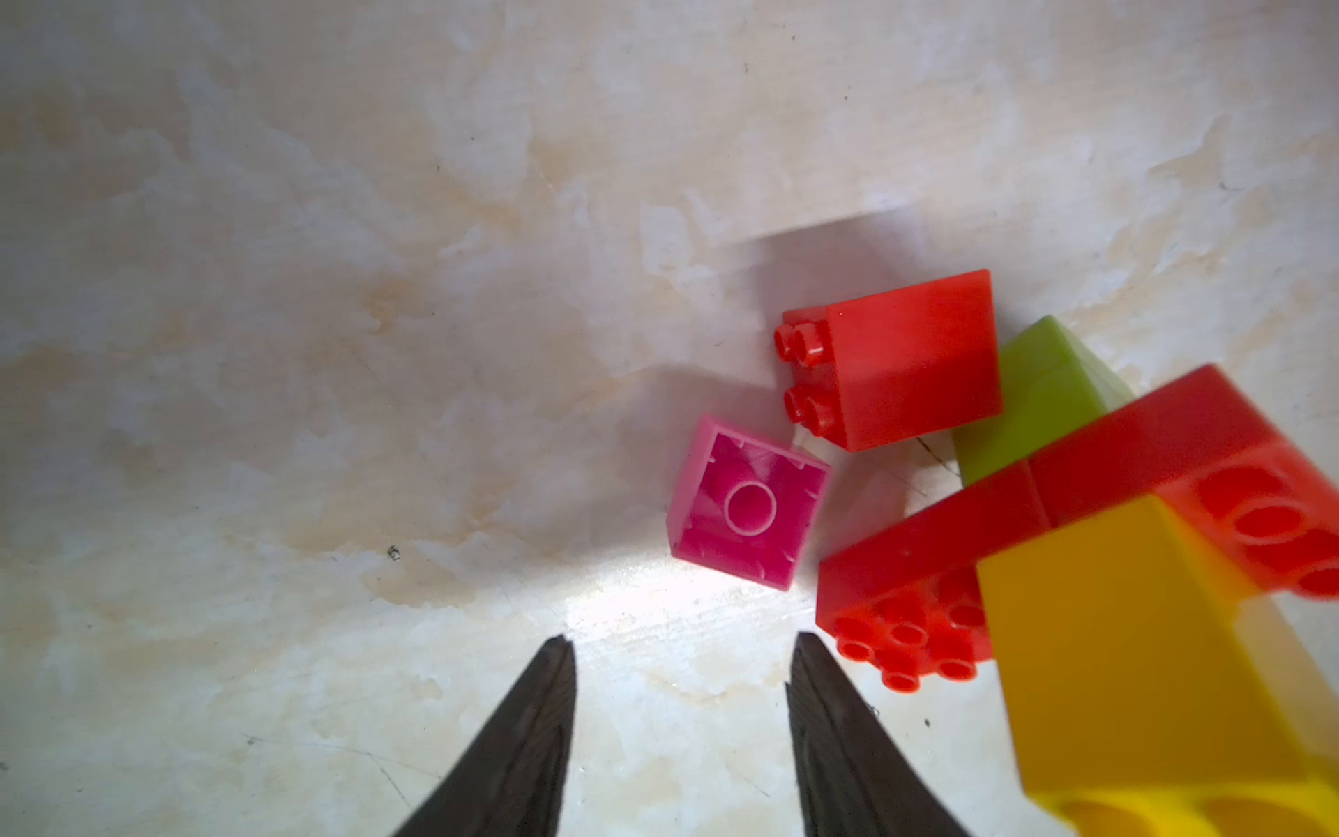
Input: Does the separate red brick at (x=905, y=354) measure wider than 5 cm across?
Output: no
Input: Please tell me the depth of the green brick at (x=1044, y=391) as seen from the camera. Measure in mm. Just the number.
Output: 109
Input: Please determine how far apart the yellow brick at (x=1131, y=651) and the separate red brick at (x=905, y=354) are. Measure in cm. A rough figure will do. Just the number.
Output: 6
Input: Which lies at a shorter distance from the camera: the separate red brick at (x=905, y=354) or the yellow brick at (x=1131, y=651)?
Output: yellow brick
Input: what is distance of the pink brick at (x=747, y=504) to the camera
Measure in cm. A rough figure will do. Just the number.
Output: 12
